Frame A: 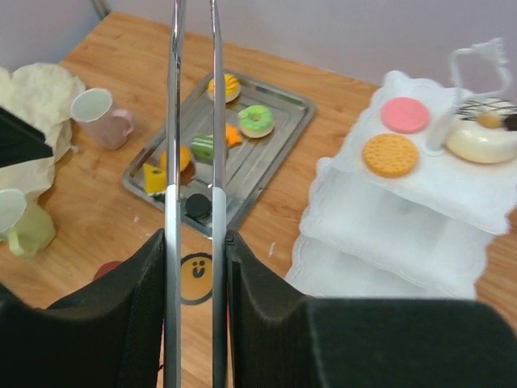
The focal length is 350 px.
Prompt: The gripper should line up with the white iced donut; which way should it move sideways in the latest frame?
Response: right

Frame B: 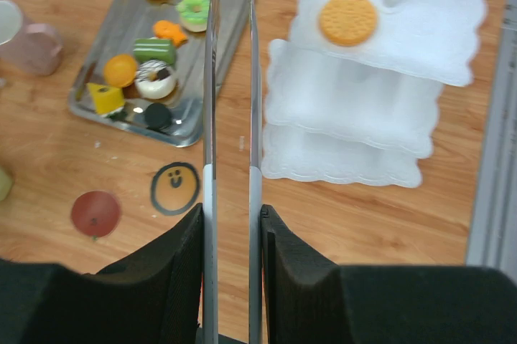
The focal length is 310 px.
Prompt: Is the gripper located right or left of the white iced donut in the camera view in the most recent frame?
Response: right

